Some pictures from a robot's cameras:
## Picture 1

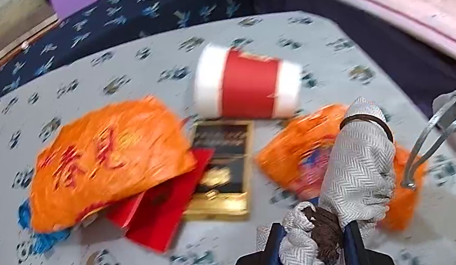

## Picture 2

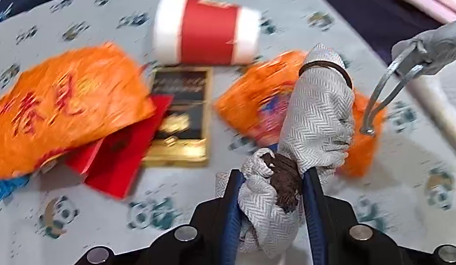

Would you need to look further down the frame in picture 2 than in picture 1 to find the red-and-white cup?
No

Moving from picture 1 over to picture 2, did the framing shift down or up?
Down

